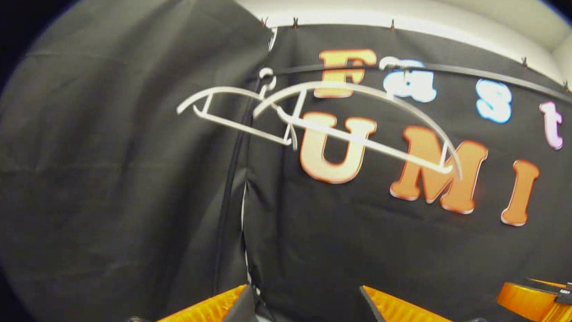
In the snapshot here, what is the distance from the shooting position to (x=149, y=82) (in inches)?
25.74

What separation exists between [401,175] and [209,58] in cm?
101.7

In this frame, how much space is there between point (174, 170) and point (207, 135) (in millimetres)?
230

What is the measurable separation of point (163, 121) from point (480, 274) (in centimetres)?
147.1

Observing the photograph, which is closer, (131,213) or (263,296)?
(131,213)

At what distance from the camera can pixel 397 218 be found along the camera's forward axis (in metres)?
0.775

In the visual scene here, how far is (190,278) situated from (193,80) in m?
0.999

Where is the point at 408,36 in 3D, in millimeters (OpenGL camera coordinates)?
(588, 755, -828)

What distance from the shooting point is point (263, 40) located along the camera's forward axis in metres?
1.129

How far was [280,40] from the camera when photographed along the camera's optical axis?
3.645 feet

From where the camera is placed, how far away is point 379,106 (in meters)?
0.882

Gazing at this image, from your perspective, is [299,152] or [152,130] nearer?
[152,130]

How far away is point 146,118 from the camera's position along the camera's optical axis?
0.677 metres

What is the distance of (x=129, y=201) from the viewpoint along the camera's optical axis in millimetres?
630

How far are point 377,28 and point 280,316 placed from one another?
73.54 inches

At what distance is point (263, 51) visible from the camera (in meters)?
1.143

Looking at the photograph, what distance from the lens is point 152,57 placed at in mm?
630

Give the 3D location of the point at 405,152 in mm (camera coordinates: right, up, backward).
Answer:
(487, 52, -806)

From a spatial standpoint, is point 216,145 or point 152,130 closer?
point 152,130

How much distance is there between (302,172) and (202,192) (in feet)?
1.541

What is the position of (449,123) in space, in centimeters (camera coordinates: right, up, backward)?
(68.4, 20.9, -74.1)
